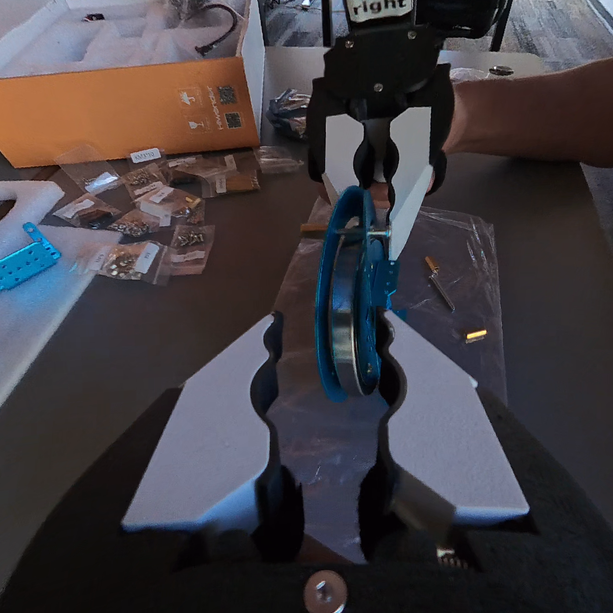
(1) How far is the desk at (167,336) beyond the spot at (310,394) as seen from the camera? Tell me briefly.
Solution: 4.5cm behind.
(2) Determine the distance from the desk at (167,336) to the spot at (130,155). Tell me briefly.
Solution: It comes to 27.1cm.
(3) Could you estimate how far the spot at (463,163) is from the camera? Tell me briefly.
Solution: About 40.0cm from the camera.
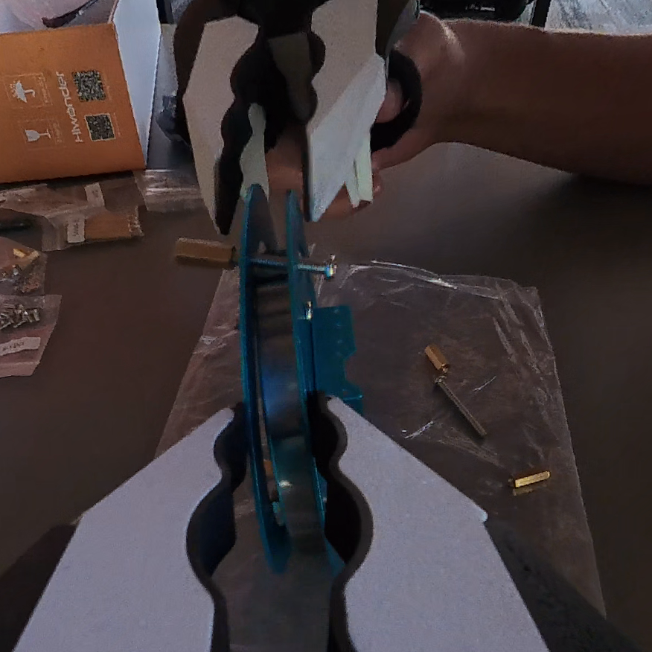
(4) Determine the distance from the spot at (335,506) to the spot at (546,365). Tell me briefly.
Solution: It comes to 21.8cm.
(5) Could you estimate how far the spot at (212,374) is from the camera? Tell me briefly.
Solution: About 28.8cm from the camera.
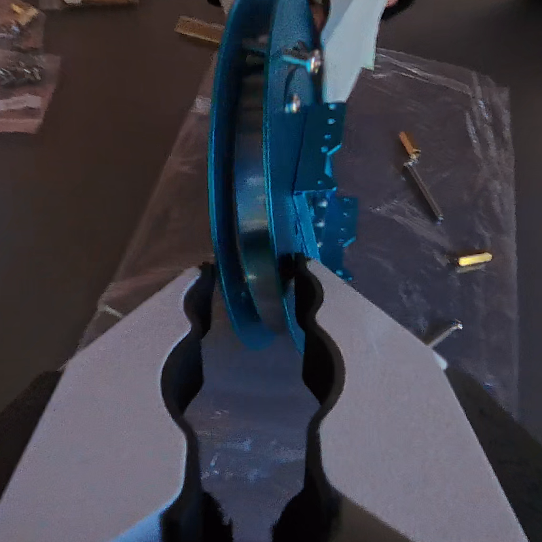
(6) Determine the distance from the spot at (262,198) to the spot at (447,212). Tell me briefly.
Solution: It comes to 16.1cm.
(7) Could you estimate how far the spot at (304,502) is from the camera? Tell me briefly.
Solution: About 18.1cm from the camera.
